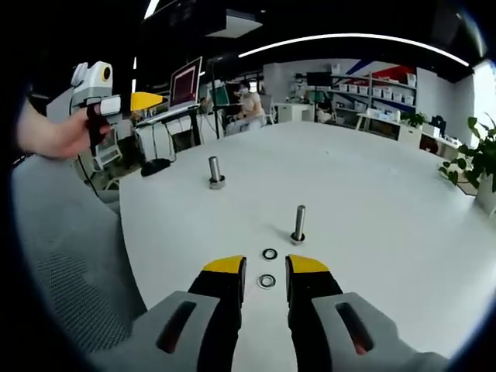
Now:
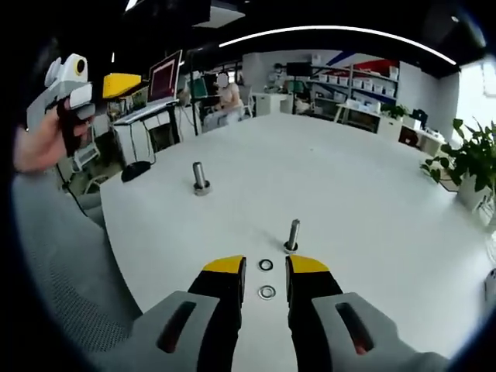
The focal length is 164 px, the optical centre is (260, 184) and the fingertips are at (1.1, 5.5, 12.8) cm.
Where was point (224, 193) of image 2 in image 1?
[237, 189]
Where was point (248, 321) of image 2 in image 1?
[249, 318]
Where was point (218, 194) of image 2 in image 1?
[231, 190]
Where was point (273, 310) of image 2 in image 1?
[271, 301]
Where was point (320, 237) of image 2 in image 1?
[328, 231]
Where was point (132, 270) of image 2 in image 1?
[141, 264]
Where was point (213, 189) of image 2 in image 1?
[227, 184]
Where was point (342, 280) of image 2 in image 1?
[344, 279]
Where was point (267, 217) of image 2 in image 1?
[276, 210]
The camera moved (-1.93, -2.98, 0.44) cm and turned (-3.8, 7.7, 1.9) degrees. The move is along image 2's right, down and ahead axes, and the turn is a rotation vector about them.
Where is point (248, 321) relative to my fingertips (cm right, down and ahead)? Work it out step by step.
Match in image 1: (249, 318)
Lens distortion: too large to triangulate
Depth by eye ≈ 13.3 cm
Right of the camera ≈ -1.3 cm
Down from the camera ≈ 15.0 cm
From the fingertips = (right, down, depth) - fingertips = (-1.3, 15.0, 13.3) - (1.1, 5.5, 12.8) = (-2.4, 9.5, 0.5) cm
If I closed now, would that point be between the fingertips? no
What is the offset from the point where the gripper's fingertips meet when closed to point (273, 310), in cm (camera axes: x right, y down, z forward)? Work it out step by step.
Match in image 1: (271, 301)
Lens distortion: too large to triangulate
Depth by eye ≈ 14.5 cm
Right of the camera ≈ 1.4 cm
Down from the camera ≈ 14.3 cm
From the fingertips = (right, down, depth) - fingertips = (1.4, 14.3, 14.5) - (1.1, 5.5, 12.8) = (0.3, 8.8, 1.7) cm
If I closed now, would that point be between the fingertips? no
